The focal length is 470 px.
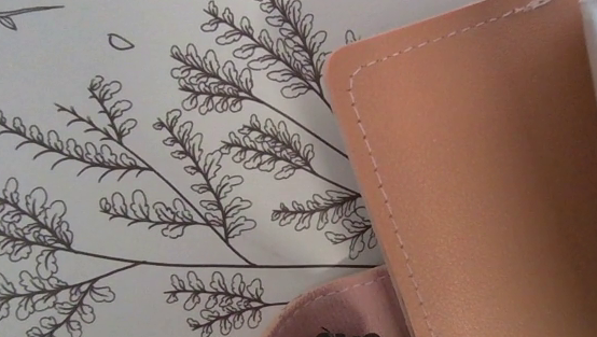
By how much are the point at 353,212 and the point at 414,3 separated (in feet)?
0.141

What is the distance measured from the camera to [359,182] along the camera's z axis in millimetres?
90

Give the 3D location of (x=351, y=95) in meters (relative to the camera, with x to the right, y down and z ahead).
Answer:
(0.010, -0.014, 0.089)

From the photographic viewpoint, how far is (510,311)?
98 millimetres

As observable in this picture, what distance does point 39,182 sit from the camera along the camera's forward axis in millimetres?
86

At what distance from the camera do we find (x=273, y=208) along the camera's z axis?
92mm

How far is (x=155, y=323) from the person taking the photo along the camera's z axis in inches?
3.59

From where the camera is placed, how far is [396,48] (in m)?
0.089

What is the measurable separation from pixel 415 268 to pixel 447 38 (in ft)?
0.153

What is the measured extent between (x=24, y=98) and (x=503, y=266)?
98 mm

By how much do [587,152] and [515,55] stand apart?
2.8 centimetres

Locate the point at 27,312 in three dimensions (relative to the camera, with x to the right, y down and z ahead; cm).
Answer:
(-4.9, 2.6, 8.8)

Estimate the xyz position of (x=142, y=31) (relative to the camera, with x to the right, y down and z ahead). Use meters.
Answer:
(-0.027, -0.024, 0.086)

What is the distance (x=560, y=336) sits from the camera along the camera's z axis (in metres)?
0.101

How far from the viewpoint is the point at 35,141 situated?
0.085m

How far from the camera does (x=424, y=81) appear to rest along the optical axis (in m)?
0.091

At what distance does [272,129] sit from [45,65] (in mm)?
40
